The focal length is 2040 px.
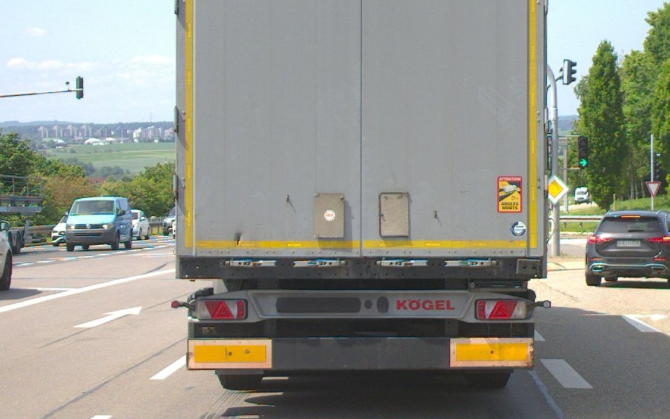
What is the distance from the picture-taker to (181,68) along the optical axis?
13.7 metres

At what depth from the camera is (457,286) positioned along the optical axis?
1636cm

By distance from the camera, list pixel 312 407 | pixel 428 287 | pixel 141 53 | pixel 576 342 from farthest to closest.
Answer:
pixel 576 342, pixel 428 287, pixel 312 407, pixel 141 53

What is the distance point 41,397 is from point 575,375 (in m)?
5.03

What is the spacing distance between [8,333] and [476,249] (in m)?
10.8

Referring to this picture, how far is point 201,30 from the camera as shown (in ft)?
45.0

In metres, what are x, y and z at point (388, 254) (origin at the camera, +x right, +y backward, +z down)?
(0.36, -13.73, 0.30)

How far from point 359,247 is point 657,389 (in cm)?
435

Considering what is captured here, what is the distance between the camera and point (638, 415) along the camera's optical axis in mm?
14945

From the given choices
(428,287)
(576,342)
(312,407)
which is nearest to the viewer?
(312,407)

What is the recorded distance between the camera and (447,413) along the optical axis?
14.7m

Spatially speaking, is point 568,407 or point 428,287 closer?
point 568,407

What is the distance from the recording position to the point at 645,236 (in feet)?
123

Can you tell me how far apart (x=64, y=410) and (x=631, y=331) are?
11.3 meters

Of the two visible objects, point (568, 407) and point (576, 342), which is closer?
point (568, 407)

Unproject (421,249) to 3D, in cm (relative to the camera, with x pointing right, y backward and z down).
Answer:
(58, -1369, 27)

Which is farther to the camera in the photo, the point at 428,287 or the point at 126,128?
the point at 428,287

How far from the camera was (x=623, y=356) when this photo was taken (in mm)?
20561

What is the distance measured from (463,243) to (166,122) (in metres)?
2.15

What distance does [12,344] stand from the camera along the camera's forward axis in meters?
21.6

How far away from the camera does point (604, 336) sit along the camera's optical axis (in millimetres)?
23511

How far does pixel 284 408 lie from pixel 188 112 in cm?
269

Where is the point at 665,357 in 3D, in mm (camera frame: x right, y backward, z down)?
(3366, -20675, 1495)
